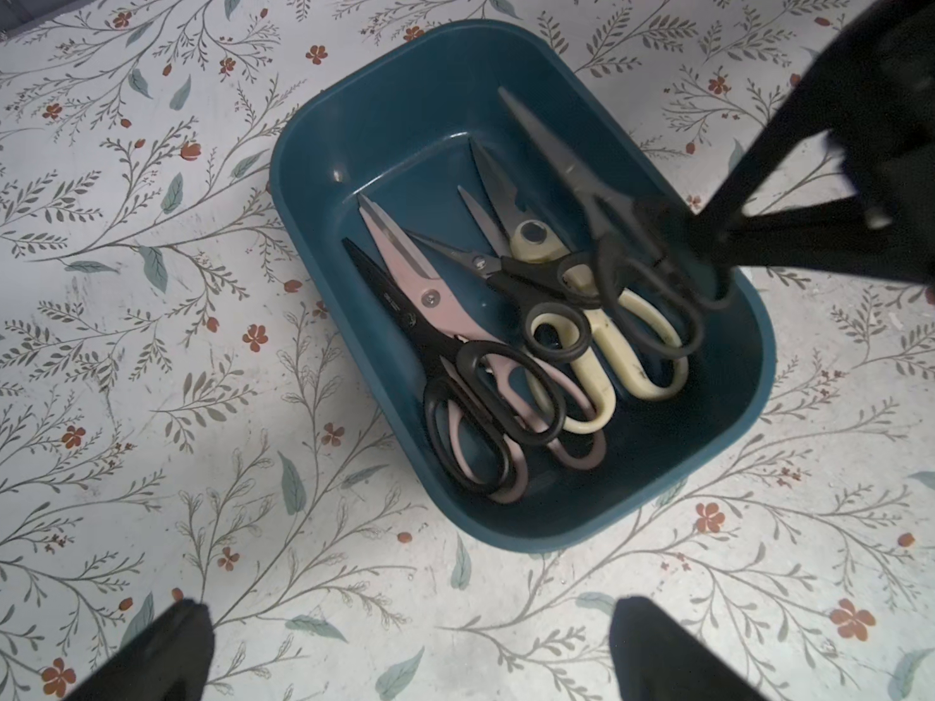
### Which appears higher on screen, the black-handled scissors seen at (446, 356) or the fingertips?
the black-handled scissors seen at (446, 356)

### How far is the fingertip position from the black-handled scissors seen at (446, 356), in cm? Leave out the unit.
15.6

